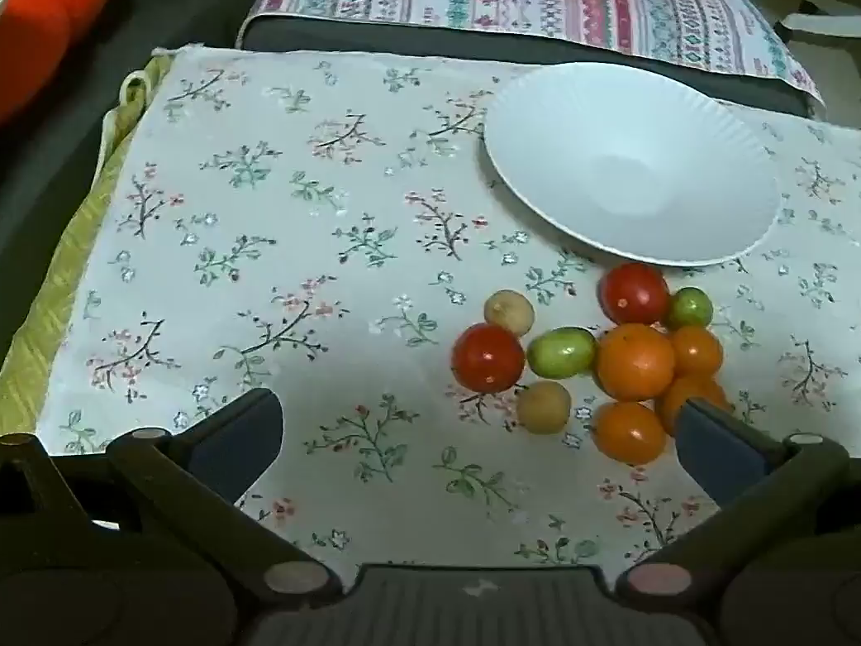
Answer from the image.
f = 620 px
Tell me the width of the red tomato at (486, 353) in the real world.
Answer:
Best guess: 37 millimeters.
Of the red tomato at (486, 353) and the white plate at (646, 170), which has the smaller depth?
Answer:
The nearer one is the red tomato.
